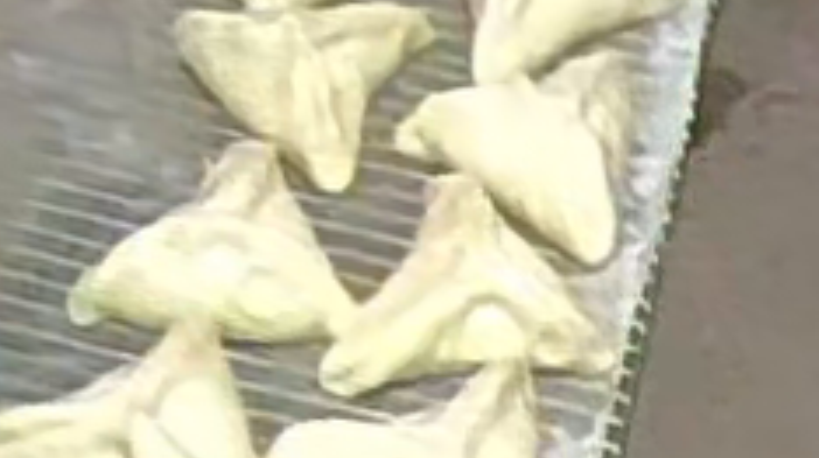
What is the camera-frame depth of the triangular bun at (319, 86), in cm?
84.0
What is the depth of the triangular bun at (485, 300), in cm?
76.0
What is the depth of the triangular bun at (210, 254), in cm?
74.6
